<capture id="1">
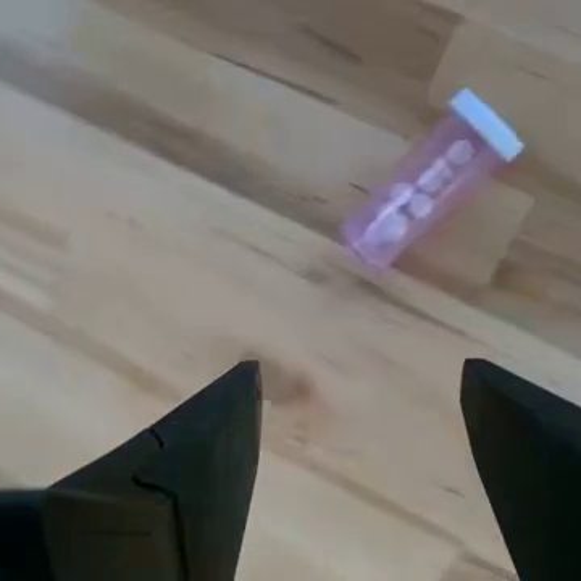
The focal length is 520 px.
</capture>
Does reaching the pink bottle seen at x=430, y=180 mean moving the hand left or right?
right

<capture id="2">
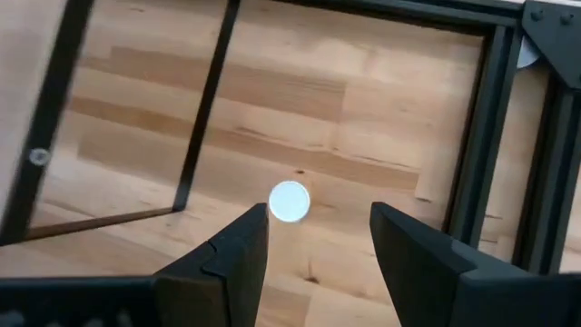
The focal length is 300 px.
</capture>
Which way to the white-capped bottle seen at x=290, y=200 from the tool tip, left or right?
left

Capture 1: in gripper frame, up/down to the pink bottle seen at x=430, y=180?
up 2.7 centimeters

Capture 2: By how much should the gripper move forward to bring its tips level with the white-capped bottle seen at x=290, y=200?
7.2 centimeters

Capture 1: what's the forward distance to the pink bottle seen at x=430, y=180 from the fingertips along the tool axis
9.5 centimeters

